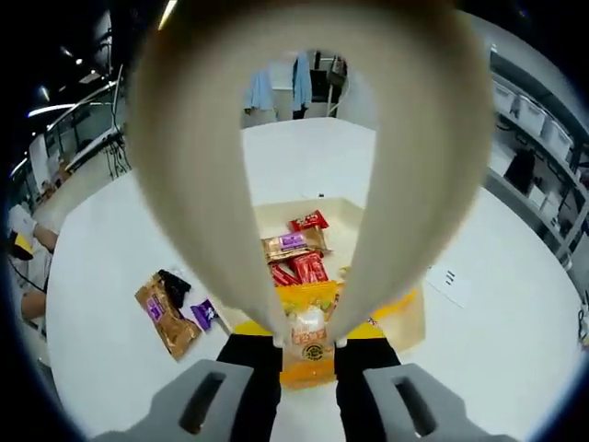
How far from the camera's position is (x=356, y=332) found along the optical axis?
0.270 feet

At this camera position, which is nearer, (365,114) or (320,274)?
(320,274)

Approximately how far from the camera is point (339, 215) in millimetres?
251

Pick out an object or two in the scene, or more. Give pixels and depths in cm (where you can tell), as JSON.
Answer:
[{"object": "yellow snack packet", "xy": [308, 333]}, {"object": "brown packet", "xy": [164, 312], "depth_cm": 13.3}, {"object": "beige container", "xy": [348, 236], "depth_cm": 23.8}]

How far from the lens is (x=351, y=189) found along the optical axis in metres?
0.336

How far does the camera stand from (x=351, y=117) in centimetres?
207.7

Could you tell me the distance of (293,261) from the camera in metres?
0.187

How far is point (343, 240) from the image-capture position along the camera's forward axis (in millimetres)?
233

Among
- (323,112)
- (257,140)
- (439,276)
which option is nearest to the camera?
(439,276)

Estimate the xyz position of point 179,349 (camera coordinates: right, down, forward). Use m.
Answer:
(-0.110, 0.104, 0.119)

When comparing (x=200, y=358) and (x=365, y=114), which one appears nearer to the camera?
(x=200, y=358)

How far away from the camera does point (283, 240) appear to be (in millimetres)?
200

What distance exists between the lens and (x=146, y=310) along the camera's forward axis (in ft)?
0.429

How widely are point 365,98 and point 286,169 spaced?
6.990 ft

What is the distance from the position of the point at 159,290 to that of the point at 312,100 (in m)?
2.443

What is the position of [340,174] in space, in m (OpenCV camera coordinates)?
(0.070, -0.111, 0.375)

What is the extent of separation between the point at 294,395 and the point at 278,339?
9.5 centimetres

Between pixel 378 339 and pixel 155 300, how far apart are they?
0.192 metres
